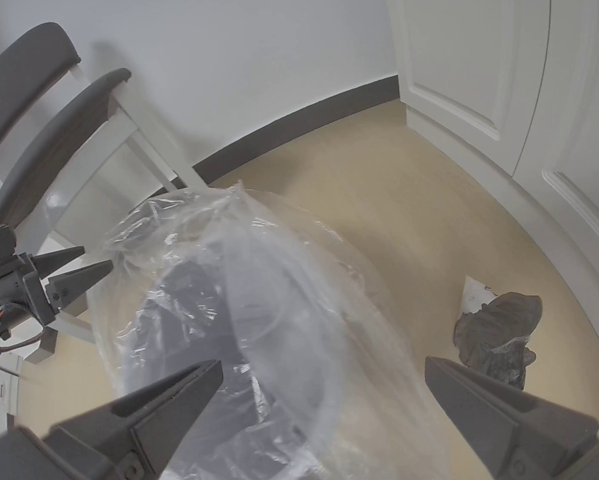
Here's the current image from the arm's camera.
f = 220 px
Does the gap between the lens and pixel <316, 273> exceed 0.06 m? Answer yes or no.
yes

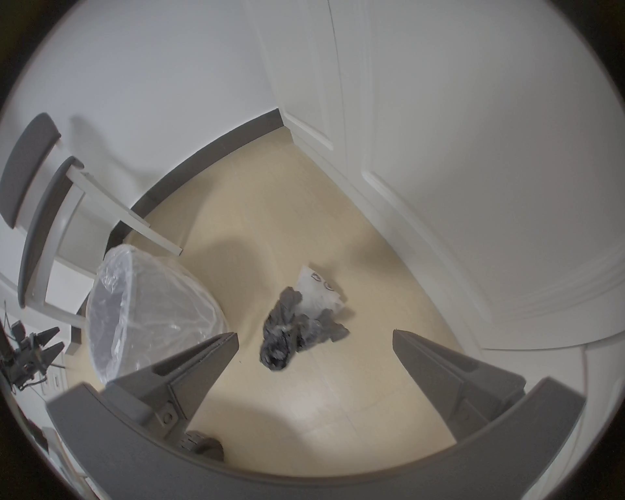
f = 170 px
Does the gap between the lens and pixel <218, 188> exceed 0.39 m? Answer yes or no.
yes

